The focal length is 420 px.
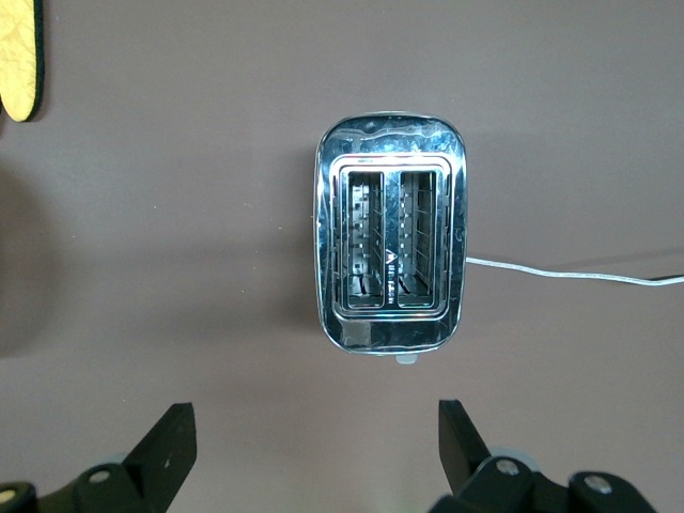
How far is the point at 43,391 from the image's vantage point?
0.637m

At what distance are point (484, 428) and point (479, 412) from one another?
0.029 metres

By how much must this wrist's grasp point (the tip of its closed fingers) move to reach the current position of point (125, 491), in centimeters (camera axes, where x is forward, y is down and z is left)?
(-6.4, -0.3, 4.3)

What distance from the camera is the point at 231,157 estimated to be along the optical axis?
0.583 meters

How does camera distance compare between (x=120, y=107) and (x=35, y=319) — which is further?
(x=35, y=319)

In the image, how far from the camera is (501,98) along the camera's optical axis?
571mm

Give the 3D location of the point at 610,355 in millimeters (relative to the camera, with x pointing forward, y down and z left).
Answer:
(632, 150, -411)

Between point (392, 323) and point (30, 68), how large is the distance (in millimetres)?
580

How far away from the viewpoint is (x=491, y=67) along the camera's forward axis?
1.852 ft

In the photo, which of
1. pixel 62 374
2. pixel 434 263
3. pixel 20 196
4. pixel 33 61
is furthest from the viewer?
pixel 62 374

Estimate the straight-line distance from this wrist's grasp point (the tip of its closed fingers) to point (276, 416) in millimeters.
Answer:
527

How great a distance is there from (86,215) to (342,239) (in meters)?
0.411

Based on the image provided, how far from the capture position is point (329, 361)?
63.3cm

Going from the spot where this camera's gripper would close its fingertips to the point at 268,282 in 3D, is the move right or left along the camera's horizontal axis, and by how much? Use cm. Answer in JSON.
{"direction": "left", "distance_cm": 10.1}

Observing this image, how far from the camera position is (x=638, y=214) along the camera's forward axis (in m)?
0.597

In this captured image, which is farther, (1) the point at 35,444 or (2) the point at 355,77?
(1) the point at 35,444

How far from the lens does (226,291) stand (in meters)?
0.613

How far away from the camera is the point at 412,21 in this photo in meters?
0.555

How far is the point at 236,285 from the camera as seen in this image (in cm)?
61.2

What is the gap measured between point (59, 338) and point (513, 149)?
72.8 cm

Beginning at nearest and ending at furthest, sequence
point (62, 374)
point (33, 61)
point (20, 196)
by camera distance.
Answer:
point (33, 61), point (20, 196), point (62, 374)

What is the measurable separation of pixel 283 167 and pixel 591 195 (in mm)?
444

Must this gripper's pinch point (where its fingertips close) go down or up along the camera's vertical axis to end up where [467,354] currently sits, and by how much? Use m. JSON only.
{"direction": "down", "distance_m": 0.087}

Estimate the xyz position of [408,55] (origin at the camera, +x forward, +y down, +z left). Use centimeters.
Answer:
(56.2, -27.8, -8.8)

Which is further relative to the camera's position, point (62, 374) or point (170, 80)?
point (62, 374)

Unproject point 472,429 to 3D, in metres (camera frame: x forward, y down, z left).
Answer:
(0.135, 0.056, -0.042)

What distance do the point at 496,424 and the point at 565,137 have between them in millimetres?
446
